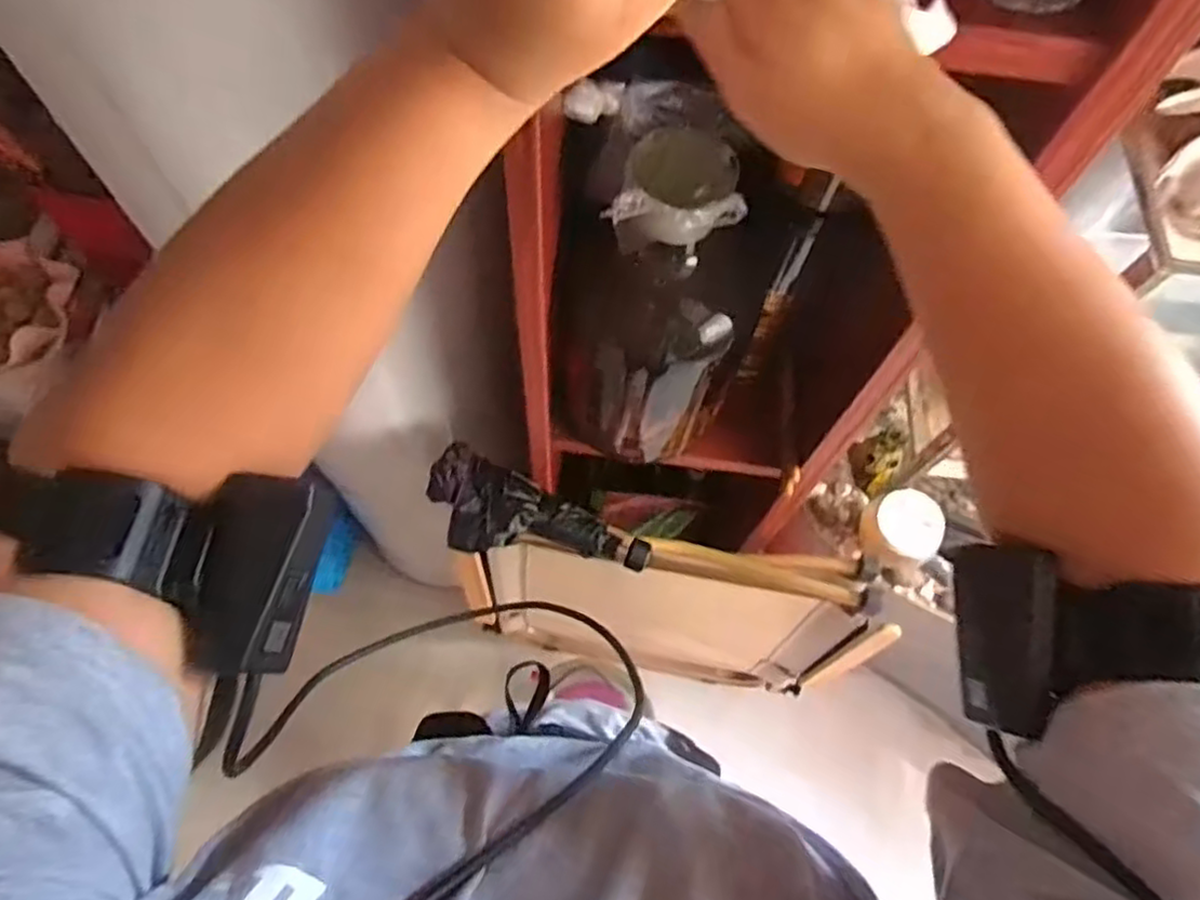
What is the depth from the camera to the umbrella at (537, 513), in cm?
81.4
